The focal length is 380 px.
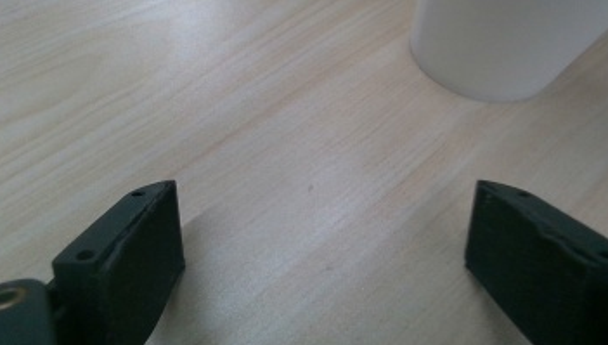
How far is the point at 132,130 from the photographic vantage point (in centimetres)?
12.9

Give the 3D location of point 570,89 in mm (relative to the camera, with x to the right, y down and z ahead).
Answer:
(97, -30, 141)

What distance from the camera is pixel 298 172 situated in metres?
0.12

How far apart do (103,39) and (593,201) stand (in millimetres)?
184

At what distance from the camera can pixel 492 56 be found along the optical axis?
0.12 metres

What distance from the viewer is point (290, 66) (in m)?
0.15

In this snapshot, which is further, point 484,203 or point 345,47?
point 345,47

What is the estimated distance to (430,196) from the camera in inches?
4.61

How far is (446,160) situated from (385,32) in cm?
6.4

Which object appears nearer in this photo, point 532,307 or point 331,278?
point 532,307

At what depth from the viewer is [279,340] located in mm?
94

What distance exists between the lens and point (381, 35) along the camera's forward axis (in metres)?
0.16

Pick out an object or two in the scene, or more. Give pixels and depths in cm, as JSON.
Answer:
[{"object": "cup", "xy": [511, 30], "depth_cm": 11.0}]

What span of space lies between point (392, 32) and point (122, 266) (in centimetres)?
13.8

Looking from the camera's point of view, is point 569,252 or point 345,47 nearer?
point 569,252

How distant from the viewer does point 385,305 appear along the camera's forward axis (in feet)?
0.33

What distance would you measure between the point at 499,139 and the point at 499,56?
0.089ft

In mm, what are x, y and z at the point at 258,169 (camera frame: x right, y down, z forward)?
(-15, -1, 122)
